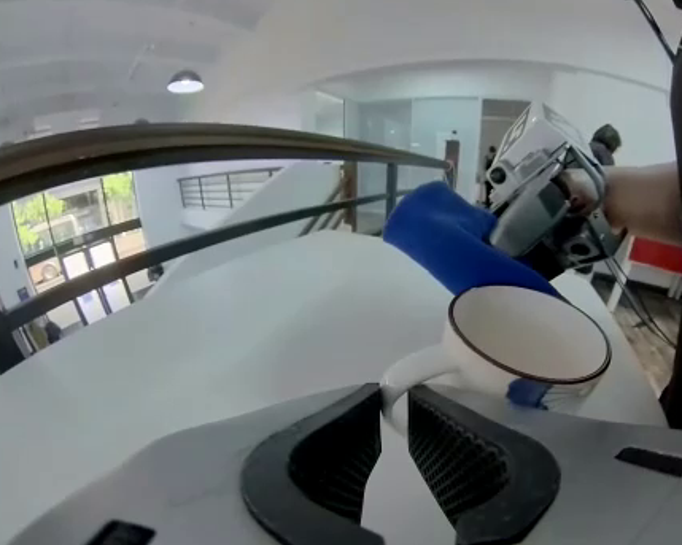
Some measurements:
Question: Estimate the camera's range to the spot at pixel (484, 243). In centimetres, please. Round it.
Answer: 12

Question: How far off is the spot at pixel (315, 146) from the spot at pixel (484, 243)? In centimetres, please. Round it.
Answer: 74

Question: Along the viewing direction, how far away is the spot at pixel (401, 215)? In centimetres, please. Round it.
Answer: 13

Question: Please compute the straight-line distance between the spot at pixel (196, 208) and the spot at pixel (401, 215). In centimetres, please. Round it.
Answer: 799

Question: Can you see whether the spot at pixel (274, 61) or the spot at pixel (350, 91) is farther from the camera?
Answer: spot at pixel (350, 91)

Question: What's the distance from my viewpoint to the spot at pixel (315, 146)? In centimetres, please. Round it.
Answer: 73

